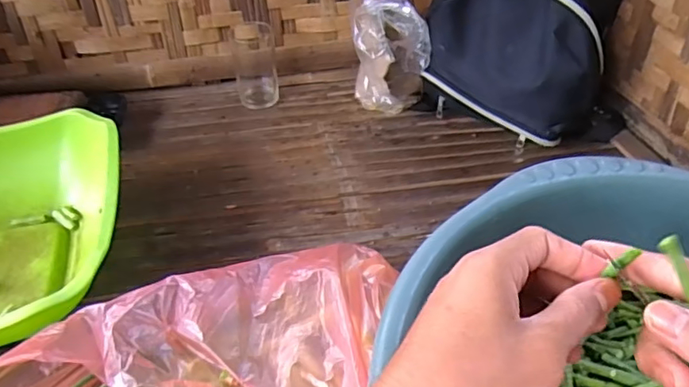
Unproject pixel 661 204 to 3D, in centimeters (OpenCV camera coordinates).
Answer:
(22.5, 0.8, 38.2)

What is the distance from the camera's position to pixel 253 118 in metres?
0.770

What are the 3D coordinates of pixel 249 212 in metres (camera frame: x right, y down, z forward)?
(-0.107, 0.021, 0.607)

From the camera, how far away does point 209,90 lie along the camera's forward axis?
827 millimetres

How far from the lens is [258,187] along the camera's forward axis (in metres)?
0.642

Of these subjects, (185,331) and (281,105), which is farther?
(281,105)

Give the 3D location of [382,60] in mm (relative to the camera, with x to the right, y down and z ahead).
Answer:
(50, -171, 693)

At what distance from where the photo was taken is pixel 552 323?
22.3 cm

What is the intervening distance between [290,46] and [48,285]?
0.487 m

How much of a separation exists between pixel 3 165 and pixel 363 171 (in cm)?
40.2

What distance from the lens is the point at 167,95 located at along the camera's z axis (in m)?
0.813

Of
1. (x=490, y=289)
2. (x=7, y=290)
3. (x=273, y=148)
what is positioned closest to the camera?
(x=490, y=289)

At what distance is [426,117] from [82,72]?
50.4 cm

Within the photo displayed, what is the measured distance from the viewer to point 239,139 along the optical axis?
72.6 cm

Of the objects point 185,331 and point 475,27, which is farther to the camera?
point 475,27

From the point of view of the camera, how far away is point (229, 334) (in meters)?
0.328

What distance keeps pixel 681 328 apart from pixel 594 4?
2.083 feet

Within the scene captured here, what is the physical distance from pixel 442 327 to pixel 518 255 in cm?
5.6

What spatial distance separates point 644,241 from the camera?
15.56 inches

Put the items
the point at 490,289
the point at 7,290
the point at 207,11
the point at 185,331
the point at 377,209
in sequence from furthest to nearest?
the point at 207,11
the point at 377,209
the point at 7,290
the point at 185,331
the point at 490,289

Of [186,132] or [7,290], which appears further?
[186,132]

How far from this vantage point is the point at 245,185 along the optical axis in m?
0.649

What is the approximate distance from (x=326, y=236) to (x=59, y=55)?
19.82 inches
